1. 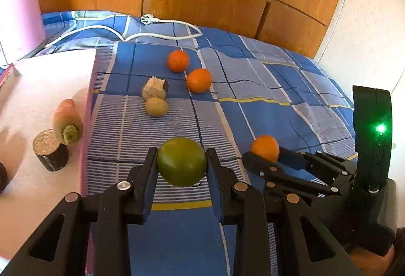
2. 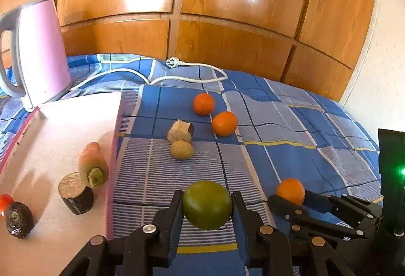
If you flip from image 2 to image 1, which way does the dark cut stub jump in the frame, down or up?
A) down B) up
B
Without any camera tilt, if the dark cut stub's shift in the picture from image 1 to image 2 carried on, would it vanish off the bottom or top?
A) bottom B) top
A
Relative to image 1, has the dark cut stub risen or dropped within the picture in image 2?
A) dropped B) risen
A
